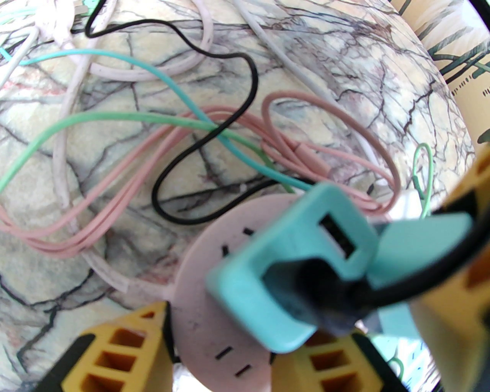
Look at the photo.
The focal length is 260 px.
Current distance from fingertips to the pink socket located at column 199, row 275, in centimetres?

Distance is 1.5 centimetres.

